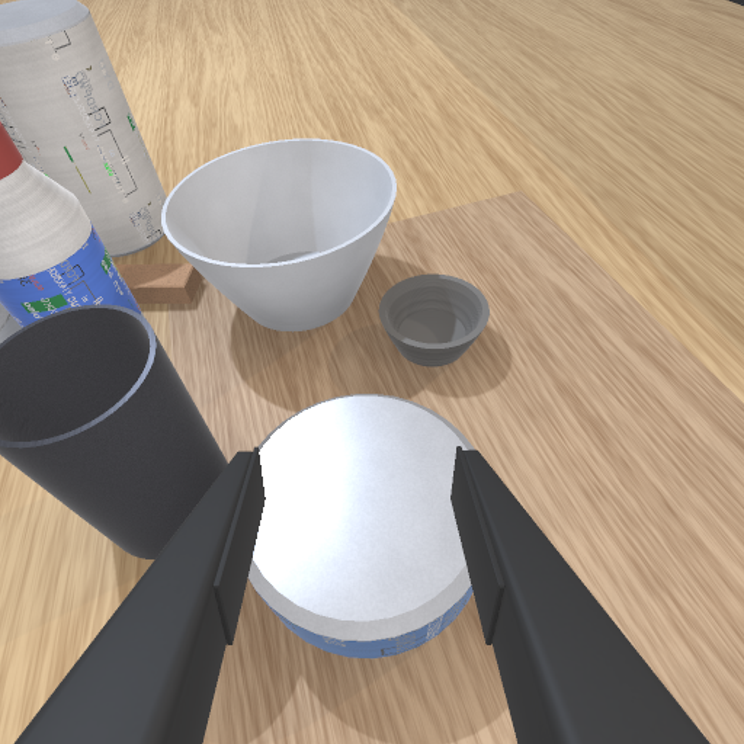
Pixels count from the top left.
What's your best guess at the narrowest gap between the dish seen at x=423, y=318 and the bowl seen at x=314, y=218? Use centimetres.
~1.4 cm
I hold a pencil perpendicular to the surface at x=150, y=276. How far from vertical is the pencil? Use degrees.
~0 degrees
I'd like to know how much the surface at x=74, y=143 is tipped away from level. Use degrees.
~90 degrees
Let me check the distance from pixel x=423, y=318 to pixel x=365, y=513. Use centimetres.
~12.4 cm
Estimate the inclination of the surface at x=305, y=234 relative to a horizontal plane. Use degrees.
~66 degrees
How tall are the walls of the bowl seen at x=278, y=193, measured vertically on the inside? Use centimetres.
~5.6 cm
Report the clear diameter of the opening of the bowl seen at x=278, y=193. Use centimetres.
~10.7 cm
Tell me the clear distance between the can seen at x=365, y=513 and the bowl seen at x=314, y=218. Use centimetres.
~5.5 cm
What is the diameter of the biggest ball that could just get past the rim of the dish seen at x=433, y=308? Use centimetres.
~4.5 cm
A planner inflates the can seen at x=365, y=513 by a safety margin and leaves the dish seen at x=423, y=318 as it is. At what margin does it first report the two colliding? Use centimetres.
~3.6 cm
